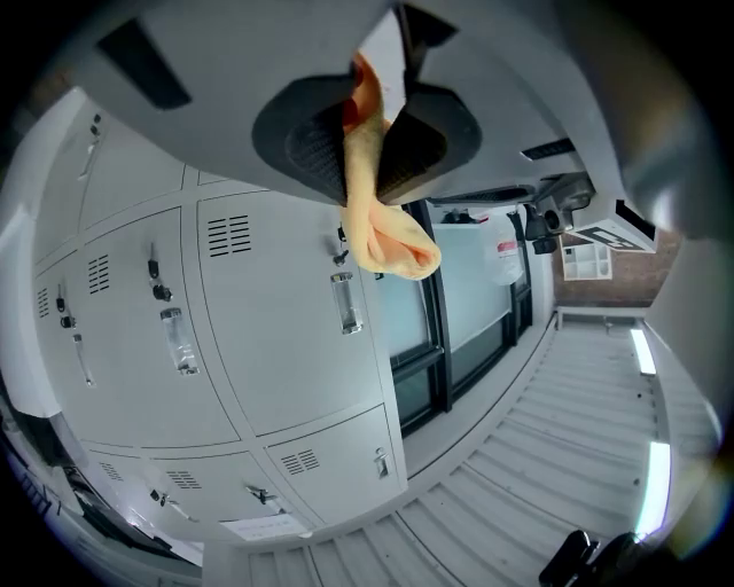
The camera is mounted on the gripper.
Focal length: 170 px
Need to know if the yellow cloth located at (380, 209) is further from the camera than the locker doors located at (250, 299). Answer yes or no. No
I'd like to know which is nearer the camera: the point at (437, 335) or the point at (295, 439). point at (295, 439)
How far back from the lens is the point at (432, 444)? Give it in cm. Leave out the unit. 118.8
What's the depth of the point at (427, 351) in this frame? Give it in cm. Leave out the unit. 138.6
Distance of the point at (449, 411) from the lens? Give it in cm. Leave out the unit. 148.6
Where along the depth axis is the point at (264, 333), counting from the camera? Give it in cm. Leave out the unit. 24.8
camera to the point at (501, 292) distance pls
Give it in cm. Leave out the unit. 211.8
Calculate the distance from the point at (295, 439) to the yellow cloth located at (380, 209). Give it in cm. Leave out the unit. 39.9
